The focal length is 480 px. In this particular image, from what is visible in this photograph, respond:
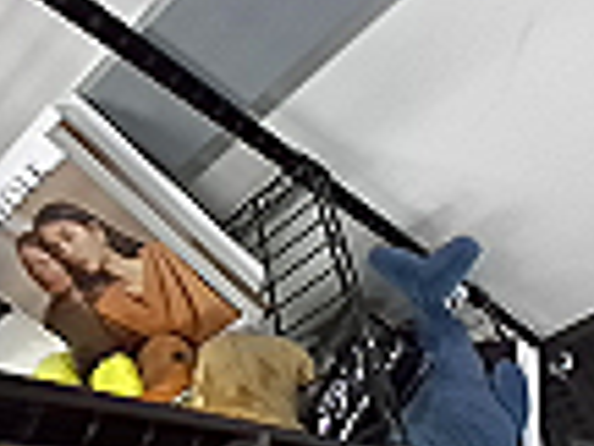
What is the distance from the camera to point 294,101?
0.493 meters

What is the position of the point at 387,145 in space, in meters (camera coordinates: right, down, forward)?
(0.104, -0.088, 0.542)

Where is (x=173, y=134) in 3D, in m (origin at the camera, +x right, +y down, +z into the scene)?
(-0.124, -0.089, 0.502)

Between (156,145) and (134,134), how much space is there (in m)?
0.023

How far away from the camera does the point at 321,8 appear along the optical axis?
441mm

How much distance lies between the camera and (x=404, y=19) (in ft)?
1.483

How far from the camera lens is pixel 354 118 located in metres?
0.516

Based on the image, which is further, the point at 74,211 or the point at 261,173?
the point at 261,173

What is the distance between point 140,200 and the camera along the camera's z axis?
0.431 m

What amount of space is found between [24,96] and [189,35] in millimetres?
186

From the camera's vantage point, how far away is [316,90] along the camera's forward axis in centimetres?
49.0

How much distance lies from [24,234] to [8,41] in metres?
0.175

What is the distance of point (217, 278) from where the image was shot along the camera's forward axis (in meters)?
0.454

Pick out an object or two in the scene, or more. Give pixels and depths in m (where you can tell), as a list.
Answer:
- blue plush (448, 366)
- person (101, 272): 0.449 m
- shelf (173, 79): 0.424 m

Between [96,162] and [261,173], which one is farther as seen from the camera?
[261,173]

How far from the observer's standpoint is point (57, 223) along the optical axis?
1.421 feet

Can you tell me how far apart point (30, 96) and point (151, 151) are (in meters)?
0.121

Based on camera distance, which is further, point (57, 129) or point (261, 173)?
point (261, 173)
